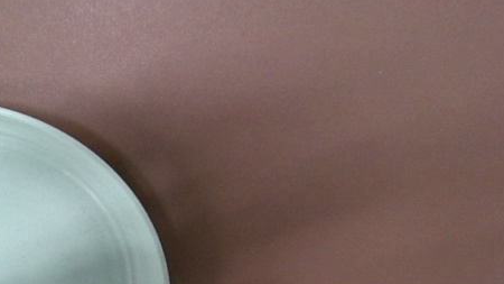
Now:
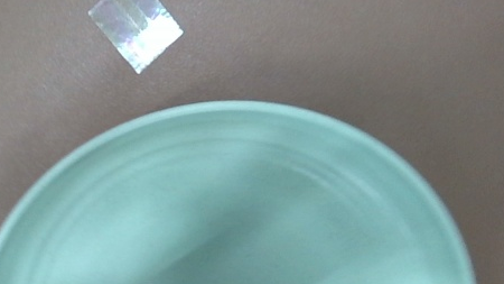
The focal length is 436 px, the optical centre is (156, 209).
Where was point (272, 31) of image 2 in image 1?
[66, 57]
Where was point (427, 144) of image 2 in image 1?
[178, 175]
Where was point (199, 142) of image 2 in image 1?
out of view
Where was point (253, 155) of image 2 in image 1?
[29, 151]
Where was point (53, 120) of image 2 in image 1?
out of view
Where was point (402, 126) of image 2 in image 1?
[160, 157]
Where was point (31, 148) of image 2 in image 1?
out of view
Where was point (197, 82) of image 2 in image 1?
out of view
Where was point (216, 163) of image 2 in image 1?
[0, 150]
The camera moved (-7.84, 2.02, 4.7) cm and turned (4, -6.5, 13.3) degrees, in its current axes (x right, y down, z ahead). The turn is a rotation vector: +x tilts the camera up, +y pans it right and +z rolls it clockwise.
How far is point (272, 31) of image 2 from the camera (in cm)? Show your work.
Match in image 1: (66, 57)
Lens distortion: small
Corrected for the turn = (66, 57) rotated by (-4, 6.5, -13.3) degrees = (90, 111)
Parallax in x = 90 - 272 = -182 px
Pixels from centre = 90 - 156 = -66 px
Depth = (focal length · move right - pixels from centre · move ahead) / parallax = (436 · (-7.84) - (-66) · 4.7) / (-182) = (-3418.24 - (-310.2)) / (-182) = -3108.04 / (-182) = 17.1 cm
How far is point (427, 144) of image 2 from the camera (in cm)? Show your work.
Match in image 1: (178, 175)
Lens distortion: small
Corrected for the turn = (178, 175) rotated by (-4, 6.5, -13.3) degrees = (223, 195)
Parallax in x = 223 - 427 = -204 px
Pixels from centre = 223 - 156 = 67 px
Depth = (focal length · move right - pixels from centre · move ahead) / parallax = (436 · (-7.84) - 67 · 4.7) / (-204) = (-3418.24 - 314.9) / (-204) = -3733.14 / (-204) = 18.3 cm
